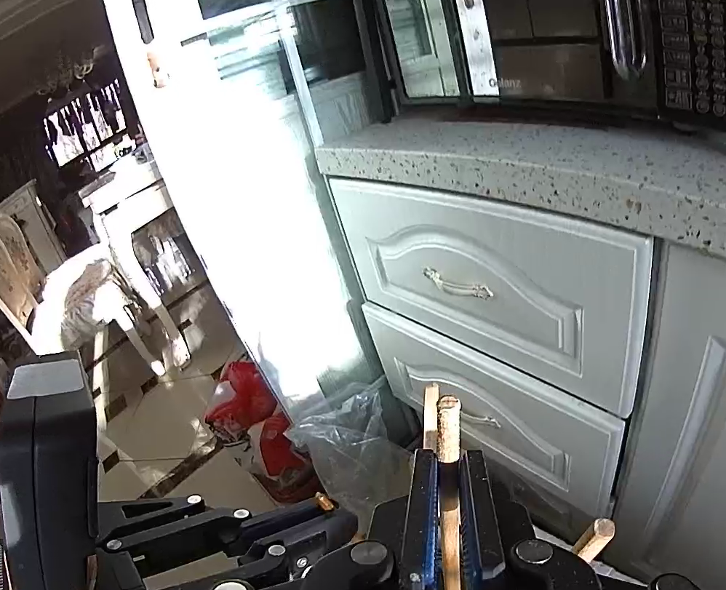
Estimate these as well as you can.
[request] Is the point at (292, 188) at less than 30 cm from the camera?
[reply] no
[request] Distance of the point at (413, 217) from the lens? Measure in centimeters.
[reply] I'd say 53.0 cm.
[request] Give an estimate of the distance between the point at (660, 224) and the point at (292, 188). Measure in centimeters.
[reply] That's roughly 52.7 cm.
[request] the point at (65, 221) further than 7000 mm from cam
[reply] no
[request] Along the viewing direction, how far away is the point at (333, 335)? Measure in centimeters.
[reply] Its depth is about 80.6 cm.
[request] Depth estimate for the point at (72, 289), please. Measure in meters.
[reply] Close to 1.620 m.
